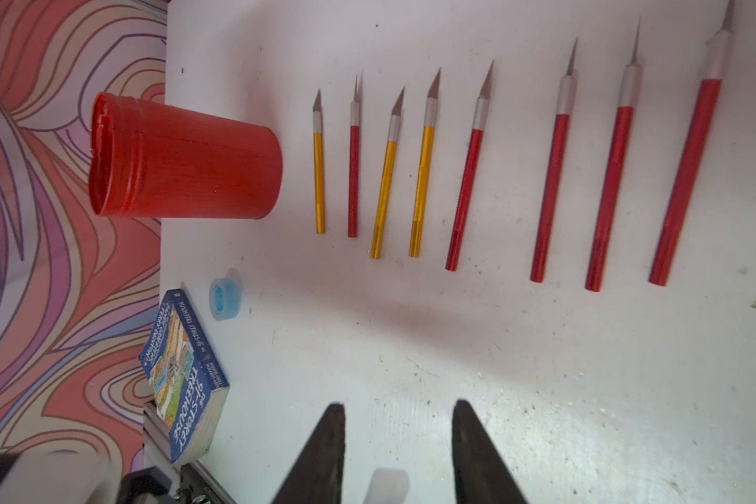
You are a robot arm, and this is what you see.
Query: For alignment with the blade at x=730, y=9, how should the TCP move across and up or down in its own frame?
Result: right by 157 mm; up by 96 mm
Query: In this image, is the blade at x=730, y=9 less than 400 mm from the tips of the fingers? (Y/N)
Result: Y
